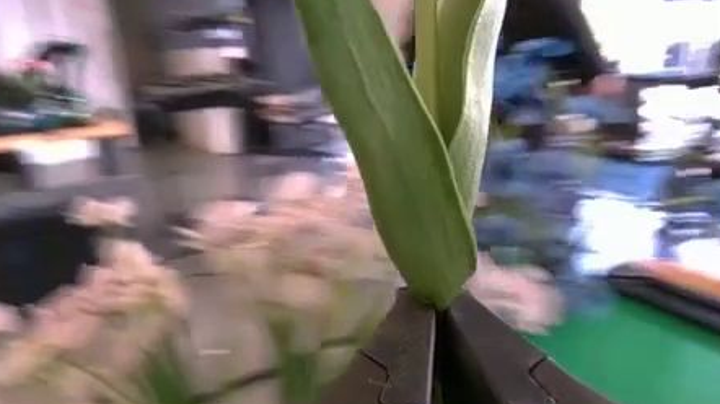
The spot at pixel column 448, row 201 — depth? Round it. About 10 centimetres
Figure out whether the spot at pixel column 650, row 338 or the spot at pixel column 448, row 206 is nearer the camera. The spot at pixel column 448, row 206
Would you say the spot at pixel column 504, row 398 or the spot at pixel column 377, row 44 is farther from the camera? The spot at pixel column 377, row 44
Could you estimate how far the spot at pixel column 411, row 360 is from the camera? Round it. About 7 centimetres
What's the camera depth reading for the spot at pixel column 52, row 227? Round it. About 269 centimetres
